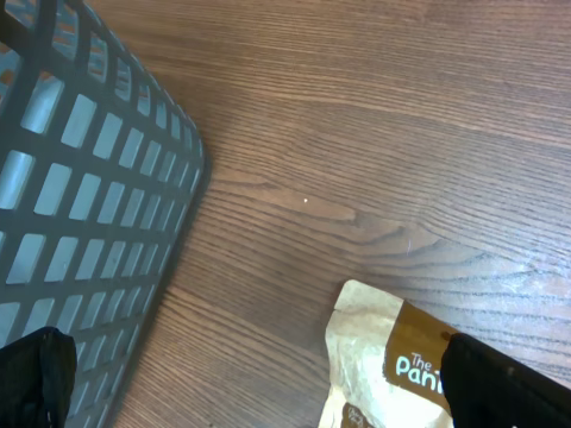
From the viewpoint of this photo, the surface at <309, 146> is 0.346 metres away.
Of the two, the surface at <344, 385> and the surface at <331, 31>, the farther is the surface at <331, 31>.
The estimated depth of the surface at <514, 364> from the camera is 0.079 metres.
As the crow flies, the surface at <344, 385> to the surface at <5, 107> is 0.271 metres.
